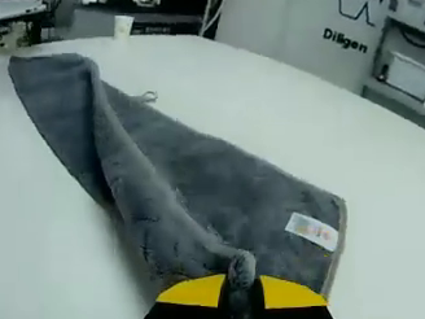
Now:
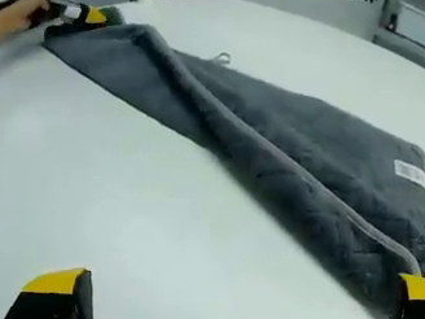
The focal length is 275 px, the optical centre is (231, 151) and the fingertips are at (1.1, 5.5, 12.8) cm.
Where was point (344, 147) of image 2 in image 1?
[226, 194]
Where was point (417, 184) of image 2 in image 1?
[315, 243]
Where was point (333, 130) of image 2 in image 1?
[225, 175]
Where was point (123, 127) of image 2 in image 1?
[24, 151]
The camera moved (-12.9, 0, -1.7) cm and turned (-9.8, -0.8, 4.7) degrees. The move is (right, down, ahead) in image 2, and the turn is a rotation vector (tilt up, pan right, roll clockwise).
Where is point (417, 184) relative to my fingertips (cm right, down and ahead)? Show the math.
In image 1: (315, 243)
Lens distortion: too large to triangulate
Depth by eye ≈ 26.4 cm
Right of the camera ≈ 21.6 cm
Down from the camera ≈ 3.8 cm
From the fingertips = (right, down, depth) - fingertips = (21.6, 3.8, 26.4) - (1.1, 5.5, 12.8) = (20.5, -1.7, 13.6) cm
Would the fingertips close on that exact spot? no
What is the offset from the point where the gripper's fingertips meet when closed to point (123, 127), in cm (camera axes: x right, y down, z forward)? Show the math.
In image 1: (24, 151)
Lens distortion: too large to triangulate
Depth by eye ≈ 27.5 cm
Right of the camera ≈ -11.4 cm
Down from the camera ≈ -2.5 cm
From the fingertips = (right, down, depth) - fingertips = (-11.4, -2.5, 27.5) - (1.1, 5.5, 12.8) = (-12.5, -8.0, 14.7) cm
Would the fingertips close on that exact spot? no
